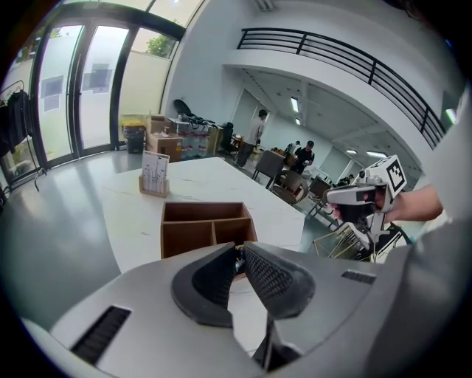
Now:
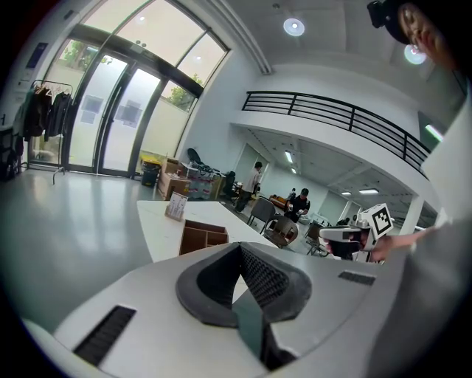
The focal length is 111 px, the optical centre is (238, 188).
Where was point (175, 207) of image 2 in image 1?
[153, 175]
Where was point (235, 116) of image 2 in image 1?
[229, 56]
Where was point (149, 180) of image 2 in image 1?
[135, 146]
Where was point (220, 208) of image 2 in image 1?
[220, 166]
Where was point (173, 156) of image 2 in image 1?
[158, 113]
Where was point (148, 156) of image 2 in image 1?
[129, 120]
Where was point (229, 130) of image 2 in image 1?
[223, 73]
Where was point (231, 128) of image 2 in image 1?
[225, 71]
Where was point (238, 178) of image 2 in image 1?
[236, 130]
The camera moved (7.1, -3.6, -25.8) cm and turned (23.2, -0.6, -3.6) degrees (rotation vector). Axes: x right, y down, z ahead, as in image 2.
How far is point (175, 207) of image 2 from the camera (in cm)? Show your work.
Match in image 1: (153, 175)
Lens distortion: too large to triangulate
Estimated depth ≈ 57.5 cm
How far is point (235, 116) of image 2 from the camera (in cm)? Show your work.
Match in image 1: (229, 56)
Lens distortion: too large to triangulate
Estimated depth ≈ 316.2 cm
